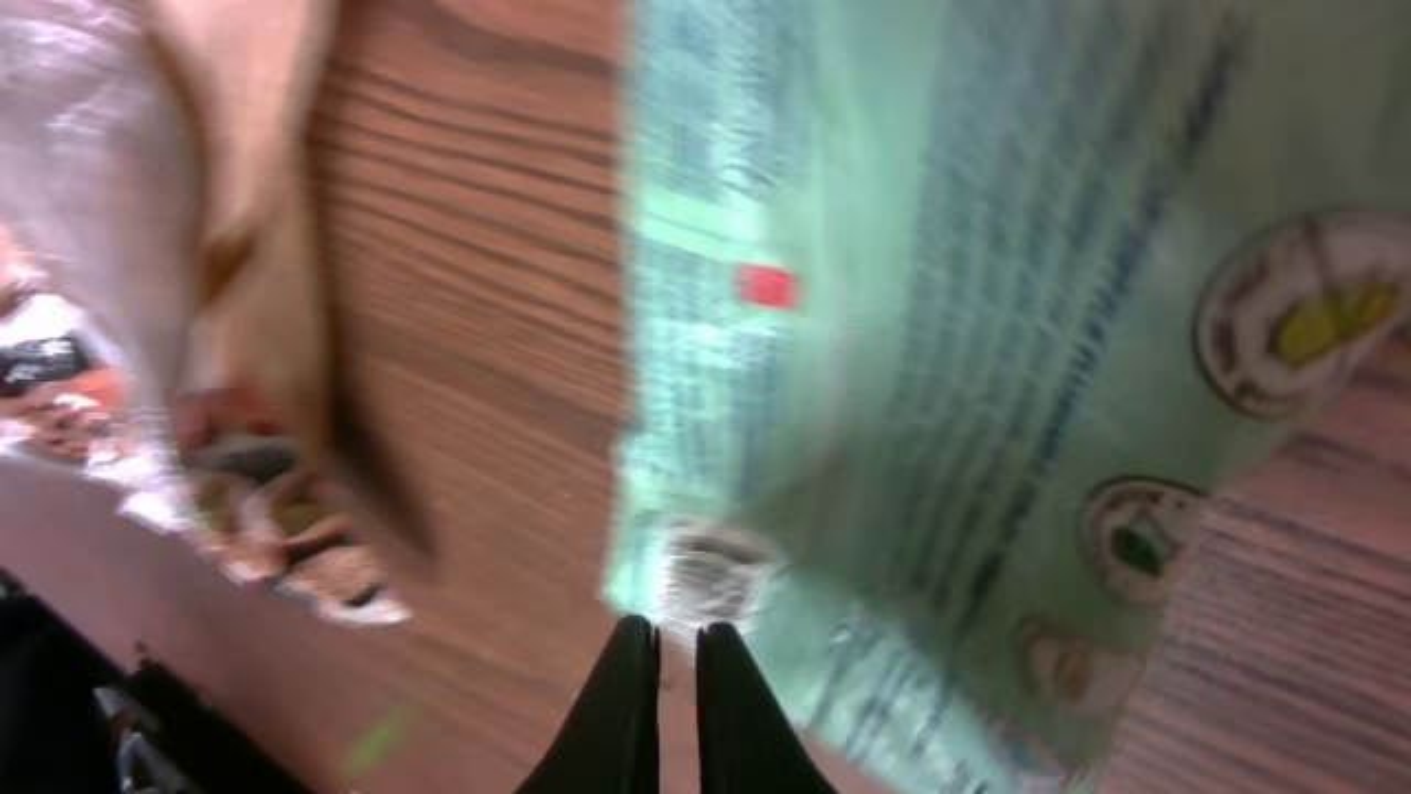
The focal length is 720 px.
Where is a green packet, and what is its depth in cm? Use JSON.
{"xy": [1021, 221], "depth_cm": 8.4}
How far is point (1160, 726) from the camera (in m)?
0.102
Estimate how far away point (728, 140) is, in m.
0.097
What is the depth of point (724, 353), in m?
0.111
